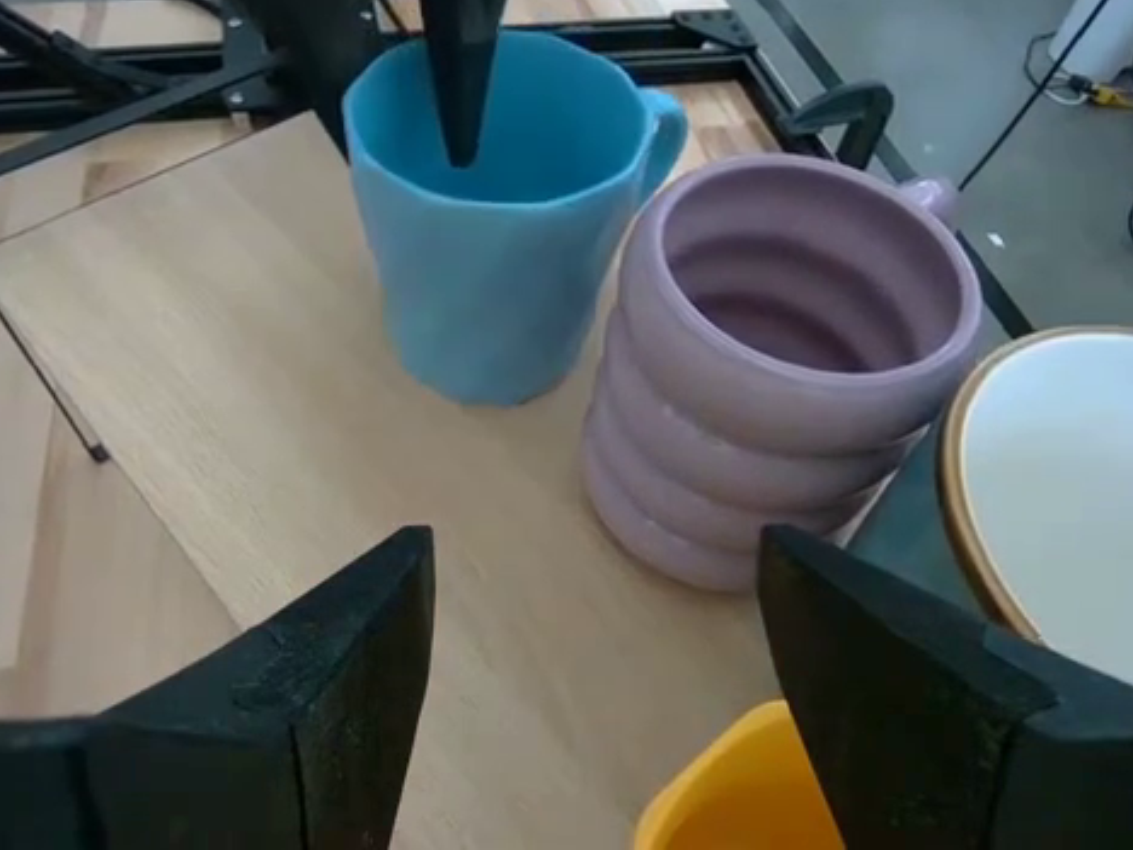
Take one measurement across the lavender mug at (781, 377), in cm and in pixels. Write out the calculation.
True size: about 12.2 cm
Edge pixels: (734, 589), (829, 163)
Size in the image = sqrt((829 - 734)^2 + (589 - 163)^2) = 436 px
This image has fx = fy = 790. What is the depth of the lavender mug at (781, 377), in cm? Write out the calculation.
Depth = focal length * true size / size in the image = 790 * 12.2 / 436 = 22.1 cm
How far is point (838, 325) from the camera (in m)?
0.23
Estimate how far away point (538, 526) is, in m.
0.26
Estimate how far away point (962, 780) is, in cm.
6.5
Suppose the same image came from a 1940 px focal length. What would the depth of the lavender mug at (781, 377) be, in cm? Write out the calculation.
Depth = focal length * true size / size in the image = 1940 * 12.2 / 436 = 54.3 cm
